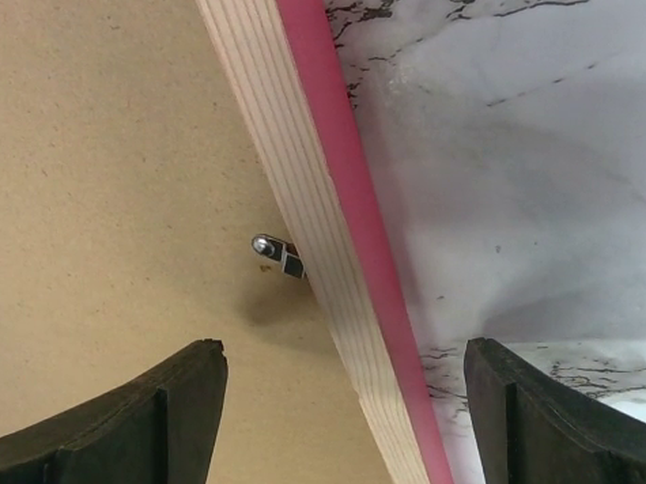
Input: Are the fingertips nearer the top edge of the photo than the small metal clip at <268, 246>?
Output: No.
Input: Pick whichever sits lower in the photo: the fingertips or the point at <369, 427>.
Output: The point at <369, 427>.
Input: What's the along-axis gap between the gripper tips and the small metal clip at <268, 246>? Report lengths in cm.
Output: 2.1 cm.
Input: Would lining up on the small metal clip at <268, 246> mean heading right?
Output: No.
